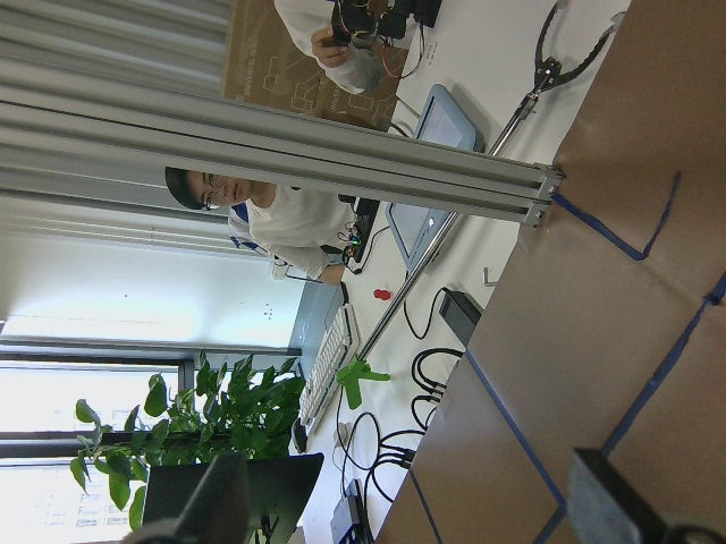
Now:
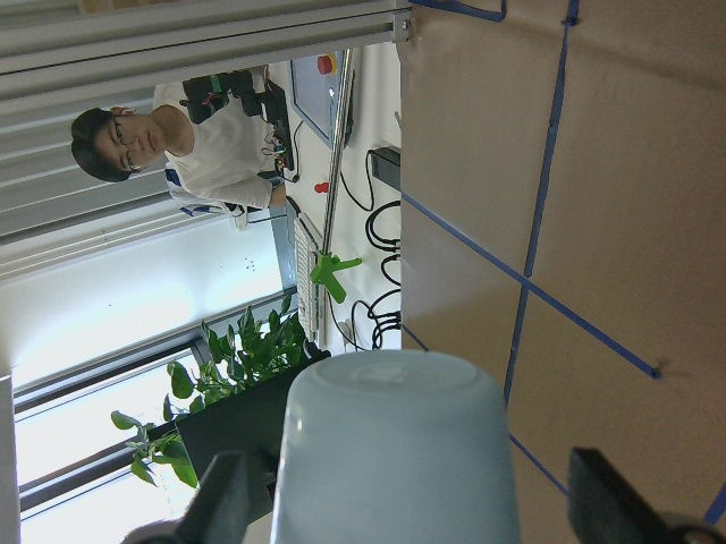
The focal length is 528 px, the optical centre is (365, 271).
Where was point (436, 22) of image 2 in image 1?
[570, 226]
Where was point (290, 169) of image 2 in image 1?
[357, 261]
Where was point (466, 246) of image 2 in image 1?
[514, 436]
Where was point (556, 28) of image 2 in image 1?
[692, 297]
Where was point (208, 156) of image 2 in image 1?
[281, 216]
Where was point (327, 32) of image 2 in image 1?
[469, 198]
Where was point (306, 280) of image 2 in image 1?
[326, 367]
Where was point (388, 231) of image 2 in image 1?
[433, 372]
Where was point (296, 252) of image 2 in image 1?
[327, 335]
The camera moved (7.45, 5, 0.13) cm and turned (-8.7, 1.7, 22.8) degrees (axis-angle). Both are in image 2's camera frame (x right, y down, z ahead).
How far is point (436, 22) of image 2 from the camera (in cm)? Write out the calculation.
Match in image 1: (570, 226)
Lens distortion: small
Corrected for the turn = (570, 226) rotated by (8.7, -1.7, -22.8) degrees = (509, 71)
Parallax in x = 509 - 436 = 73 px
Pixels from centre = 509 - 365 = 144 px
Depth = (focal length * move right - pixels from centre * move ahead) / parallax = (528 * 7.45 - 144 * 0.13) / 73 = (3933.6 - 18.72) / 73 = 3914.88 / 73 = 53.6 cm
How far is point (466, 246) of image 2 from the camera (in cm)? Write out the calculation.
Match in image 1: (514, 436)
Lens distortion: small
Corrected for the turn = (514, 436) rotated by (8.7, -1.7, -22.8) degrees = (529, 288)
Parallax in x = 529 - 466 = 63 px
Pixels from centre = 529 - 365 = 164 px
Depth = (focal length * move right - pixels from centre * move ahead) / parallax = (528 * 7.45 - 164 * 0.13) / 63 = (3933.6 - 21.32) / 63 = 3912.28 / 63 = 62.1 cm
